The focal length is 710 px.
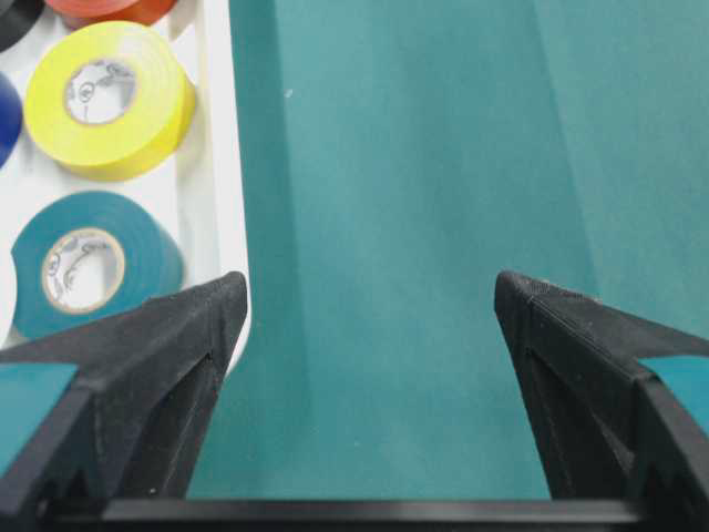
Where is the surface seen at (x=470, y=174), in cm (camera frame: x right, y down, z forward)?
(5.5, -3.8, 30.5)

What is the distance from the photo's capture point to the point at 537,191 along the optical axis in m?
0.299

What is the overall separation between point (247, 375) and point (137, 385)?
18.5cm

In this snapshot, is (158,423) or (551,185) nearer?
(158,423)

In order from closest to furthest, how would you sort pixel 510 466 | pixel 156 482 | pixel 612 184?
pixel 156 482 → pixel 510 466 → pixel 612 184

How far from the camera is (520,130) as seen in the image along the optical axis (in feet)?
1.011

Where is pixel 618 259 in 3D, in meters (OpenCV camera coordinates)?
(0.112, -0.001, 0.285)

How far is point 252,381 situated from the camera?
0.290 meters

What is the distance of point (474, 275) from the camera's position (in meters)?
0.291

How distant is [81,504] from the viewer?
91 mm

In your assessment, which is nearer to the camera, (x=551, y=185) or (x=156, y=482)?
(x=156, y=482)

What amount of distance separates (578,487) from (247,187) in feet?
0.737

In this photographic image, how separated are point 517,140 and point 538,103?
2.0cm

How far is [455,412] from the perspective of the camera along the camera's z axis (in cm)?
27.5

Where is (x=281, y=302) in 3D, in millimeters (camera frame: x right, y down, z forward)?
(-26, 17, 298)

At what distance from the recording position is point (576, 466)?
0.124m

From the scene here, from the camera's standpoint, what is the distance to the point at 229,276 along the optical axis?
6.23 inches

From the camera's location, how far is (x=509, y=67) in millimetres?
318

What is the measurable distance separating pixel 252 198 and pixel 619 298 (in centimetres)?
16.1

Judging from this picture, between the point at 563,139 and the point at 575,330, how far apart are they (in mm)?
206

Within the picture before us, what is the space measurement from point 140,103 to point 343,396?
158mm

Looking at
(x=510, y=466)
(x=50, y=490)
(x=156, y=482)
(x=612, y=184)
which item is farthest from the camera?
(x=612, y=184)

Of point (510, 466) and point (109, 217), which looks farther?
point (109, 217)
